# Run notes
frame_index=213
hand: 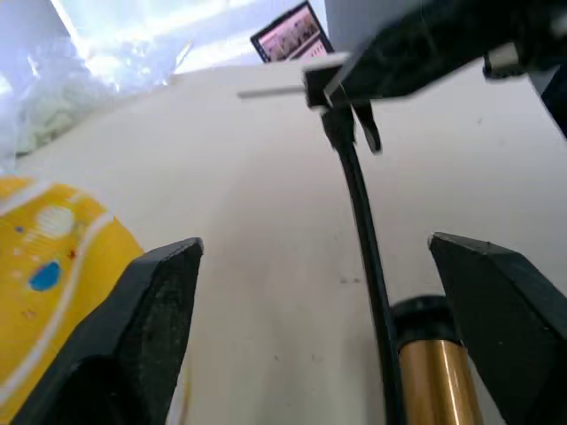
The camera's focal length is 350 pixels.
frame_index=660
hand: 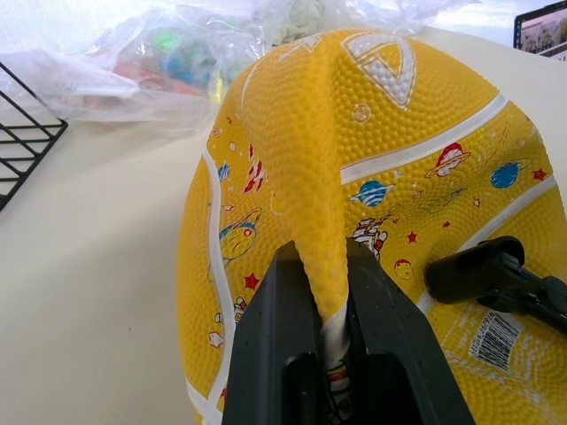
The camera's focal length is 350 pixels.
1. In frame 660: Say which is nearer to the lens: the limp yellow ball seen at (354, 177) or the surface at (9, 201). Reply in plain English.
Comparing how far the limp yellow ball seen at (354, 177) and the surface at (9, 201) are from the camera, the nearer is the limp yellow ball seen at (354, 177).
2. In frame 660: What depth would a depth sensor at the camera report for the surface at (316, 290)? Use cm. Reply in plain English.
The camera sees the surface at (316, 290) at a depth of 6.5 centimetres.
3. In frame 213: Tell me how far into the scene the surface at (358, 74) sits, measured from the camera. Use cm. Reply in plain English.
The distance between the lens and the surface at (358, 74) is 11.8 centimetres.
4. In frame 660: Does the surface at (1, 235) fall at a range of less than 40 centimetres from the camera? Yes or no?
yes
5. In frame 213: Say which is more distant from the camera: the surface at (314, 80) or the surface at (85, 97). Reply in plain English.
Measured from the camera, the farther of the surface at (314, 80) and the surface at (85, 97) is the surface at (85, 97).
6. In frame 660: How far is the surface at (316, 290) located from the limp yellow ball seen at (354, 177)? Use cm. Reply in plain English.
The real-world distance between the surface at (316, 290) and the limp yellow ball seen at (354, 177) is approximately 3.9 centimetres.
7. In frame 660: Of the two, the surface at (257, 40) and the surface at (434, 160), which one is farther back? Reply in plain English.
For the surface at (257, 40) versus the surface at (434, 160), the deeper object is the surface at (257, 40).
